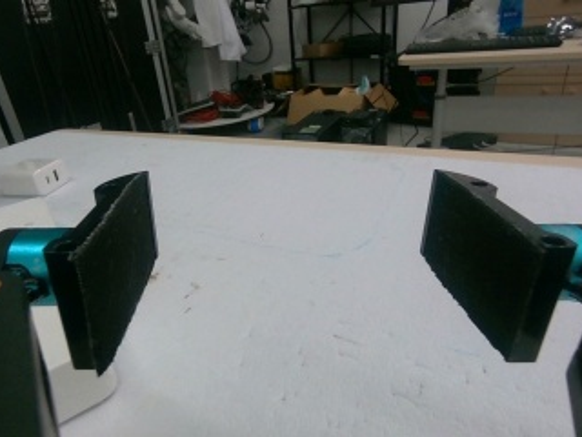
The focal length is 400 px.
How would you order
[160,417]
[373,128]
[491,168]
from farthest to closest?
[373,128], [491,168], [160,417]

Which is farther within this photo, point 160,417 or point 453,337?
point 453,337

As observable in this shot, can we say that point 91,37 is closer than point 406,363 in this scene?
No

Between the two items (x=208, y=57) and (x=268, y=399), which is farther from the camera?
(x=208, y=57)

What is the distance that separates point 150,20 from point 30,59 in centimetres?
91.5

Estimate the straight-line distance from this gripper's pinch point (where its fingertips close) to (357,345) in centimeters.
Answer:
10.3

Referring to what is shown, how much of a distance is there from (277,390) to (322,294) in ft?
0.226

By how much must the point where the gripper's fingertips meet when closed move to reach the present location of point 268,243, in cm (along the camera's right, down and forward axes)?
(-1.6, 1.1, 16.7)

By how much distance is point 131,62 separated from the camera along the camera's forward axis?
2219mm

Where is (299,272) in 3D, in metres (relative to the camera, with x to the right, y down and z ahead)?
(0.005, 0.033, 0.247)

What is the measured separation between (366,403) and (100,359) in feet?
0.401

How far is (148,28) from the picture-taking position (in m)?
2.316

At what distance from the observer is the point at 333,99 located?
7.992 ft

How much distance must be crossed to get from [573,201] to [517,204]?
4.0 cm

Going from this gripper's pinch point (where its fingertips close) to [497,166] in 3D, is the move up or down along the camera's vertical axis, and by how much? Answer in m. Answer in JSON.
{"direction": "up", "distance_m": 0.053}

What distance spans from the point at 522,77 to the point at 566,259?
7.345 feet

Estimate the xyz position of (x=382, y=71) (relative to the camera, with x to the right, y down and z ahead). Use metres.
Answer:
(0.625, -1.007, 2.770)

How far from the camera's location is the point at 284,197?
1.129ft

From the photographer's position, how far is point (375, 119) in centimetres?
178.2

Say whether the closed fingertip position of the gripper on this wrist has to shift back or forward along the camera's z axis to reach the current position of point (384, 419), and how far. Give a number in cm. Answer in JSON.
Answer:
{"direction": "forward", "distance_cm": 4.6}

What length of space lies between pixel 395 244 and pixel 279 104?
10.172 feet

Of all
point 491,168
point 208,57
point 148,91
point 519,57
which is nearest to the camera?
point 491,168

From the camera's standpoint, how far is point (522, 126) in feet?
5.444

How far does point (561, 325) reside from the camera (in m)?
0.199

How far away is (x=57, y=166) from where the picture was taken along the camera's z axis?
0.406 m

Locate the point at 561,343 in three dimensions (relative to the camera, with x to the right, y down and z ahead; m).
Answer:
(0.122, 0.056, 0.189)

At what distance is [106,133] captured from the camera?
0.600 metres
